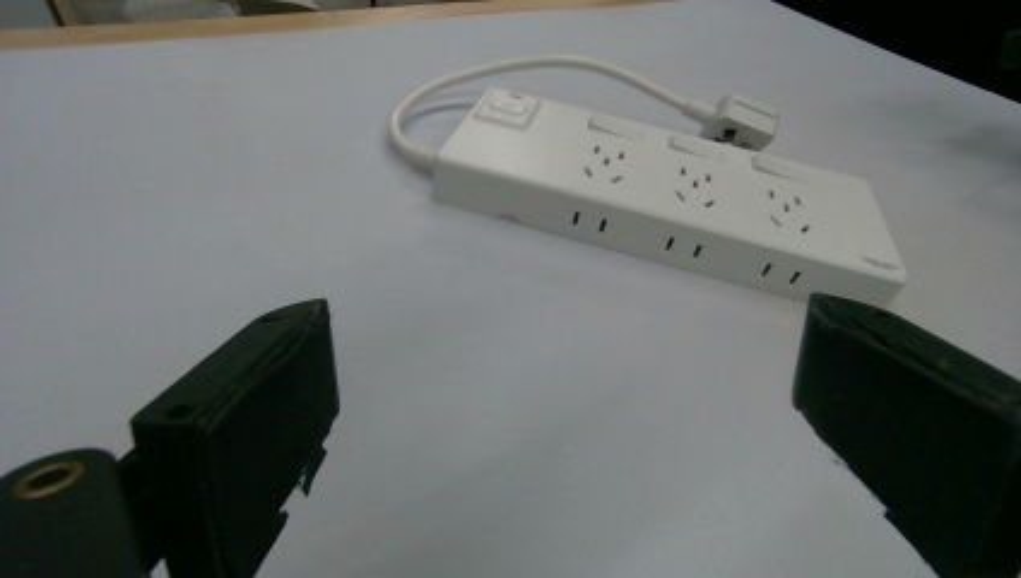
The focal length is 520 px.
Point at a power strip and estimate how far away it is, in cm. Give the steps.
Pixel: (757, 220)
Edge pixels: (449, 139), (898, 257)
Size in pixels = √((898 − 449)² + (257 − 139)²) = 464 px
Real size ≈ 21.1 cm
Distance = focal length × real size / size in pixels = 520 × 21.1 / 464 = 23.6 cm
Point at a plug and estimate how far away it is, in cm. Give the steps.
Pixel: (742, 124)
Edge pixels: (713, 113), (774, 133)
Size in pixels = √((774 − 713)² + (133 − 113)²) = 64 px
Real size ≈ 3.7 cm
Distance = focal length × real size / size in pixels = 520 × 3.7 / 64 = 30.1 cm
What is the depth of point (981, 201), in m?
0.33
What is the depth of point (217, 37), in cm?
36.1
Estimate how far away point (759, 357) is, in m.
0.21
